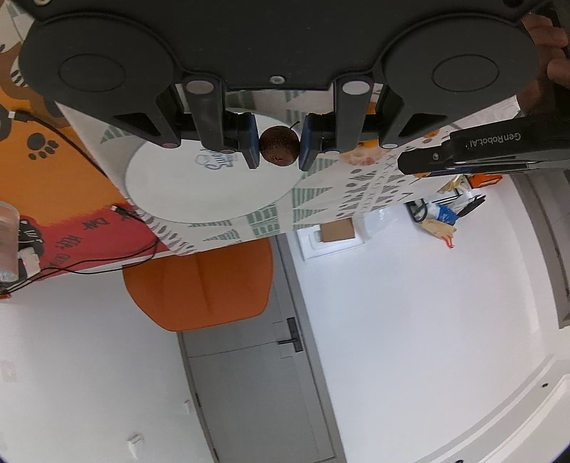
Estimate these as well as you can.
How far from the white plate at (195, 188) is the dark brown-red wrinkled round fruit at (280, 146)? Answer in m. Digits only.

0.241

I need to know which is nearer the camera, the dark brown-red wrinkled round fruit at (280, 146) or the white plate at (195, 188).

dark brown-red wrinkled round fruit

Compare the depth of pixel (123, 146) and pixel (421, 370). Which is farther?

pixel (421, 370)

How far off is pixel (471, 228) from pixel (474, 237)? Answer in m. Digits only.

0.081

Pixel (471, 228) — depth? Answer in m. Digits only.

1.879

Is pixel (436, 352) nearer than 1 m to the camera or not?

no

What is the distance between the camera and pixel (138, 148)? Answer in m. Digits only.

0.202

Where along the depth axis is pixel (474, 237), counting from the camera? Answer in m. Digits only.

1.852

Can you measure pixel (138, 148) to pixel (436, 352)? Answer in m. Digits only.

2.116

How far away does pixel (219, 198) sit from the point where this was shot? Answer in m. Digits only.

0.357

